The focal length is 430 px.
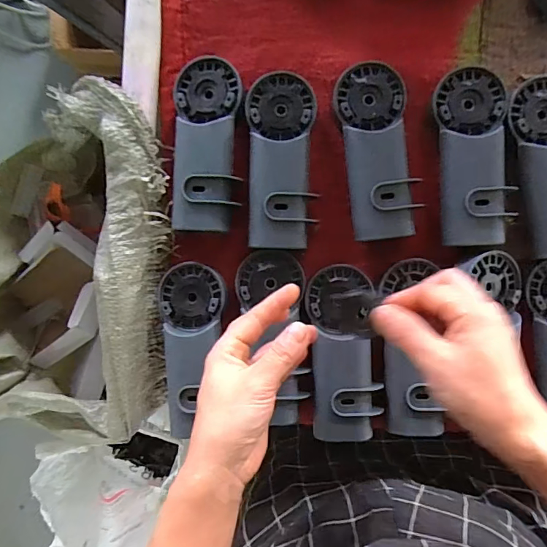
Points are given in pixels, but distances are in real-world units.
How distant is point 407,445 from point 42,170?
0.62 m

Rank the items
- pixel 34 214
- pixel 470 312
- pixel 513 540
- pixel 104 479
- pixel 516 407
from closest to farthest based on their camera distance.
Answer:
pixel 516 407
pixel 470 312
pixel 513 540
pixel 34 214
pixel 104 479

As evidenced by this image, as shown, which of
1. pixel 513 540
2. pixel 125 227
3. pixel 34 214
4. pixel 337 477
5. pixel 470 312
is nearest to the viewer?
pixel 470 312

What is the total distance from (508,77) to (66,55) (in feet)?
3.26

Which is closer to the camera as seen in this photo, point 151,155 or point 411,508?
point 411,508

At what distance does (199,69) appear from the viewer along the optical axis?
414mm

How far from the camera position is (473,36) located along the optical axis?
41.9 centimetres

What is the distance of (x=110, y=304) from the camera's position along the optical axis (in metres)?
0.40

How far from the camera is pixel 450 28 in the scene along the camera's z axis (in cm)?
41.9

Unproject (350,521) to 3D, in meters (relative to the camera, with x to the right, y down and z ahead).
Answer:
(0.063, 0.203, 0.343)

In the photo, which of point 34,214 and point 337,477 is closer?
point 337,477

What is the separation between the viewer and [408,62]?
41.9 centimetres

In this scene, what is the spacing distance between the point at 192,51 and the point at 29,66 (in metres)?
1.10

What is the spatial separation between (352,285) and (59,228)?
417 mm

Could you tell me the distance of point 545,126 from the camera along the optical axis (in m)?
0.39

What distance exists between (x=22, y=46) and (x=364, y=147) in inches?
49.52

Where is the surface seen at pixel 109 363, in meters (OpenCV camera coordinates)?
(-0.156, 0.086, 0.407)

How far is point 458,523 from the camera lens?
1.063 ft

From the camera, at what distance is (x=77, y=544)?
0.70 metres

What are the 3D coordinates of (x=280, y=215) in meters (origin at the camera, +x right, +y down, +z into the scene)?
(0.007, -0.053, 0.393)

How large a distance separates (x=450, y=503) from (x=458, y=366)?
6.90 inches

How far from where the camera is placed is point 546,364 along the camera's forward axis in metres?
0.39

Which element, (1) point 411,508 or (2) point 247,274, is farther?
(2) point 247,274
